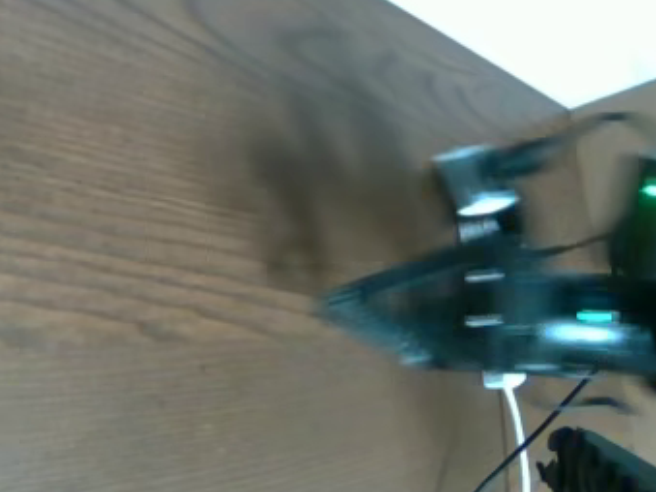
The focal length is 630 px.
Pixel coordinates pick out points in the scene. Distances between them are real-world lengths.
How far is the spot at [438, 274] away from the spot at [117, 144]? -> about 8.3 inches
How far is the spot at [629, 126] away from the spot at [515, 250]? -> about 31.9 inches
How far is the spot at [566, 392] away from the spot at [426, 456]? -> about 13.6 inches
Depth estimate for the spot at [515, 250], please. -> about 12.7 inches
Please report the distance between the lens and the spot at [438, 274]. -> about 12.4 inches
